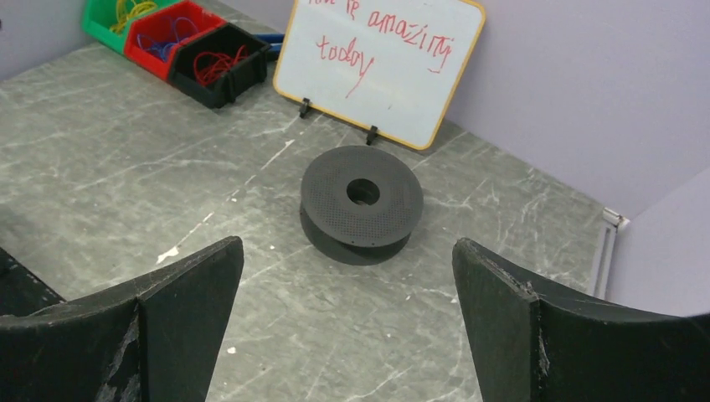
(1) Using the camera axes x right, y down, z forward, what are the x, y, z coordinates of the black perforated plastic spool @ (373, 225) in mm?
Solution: [19, 40, 552]
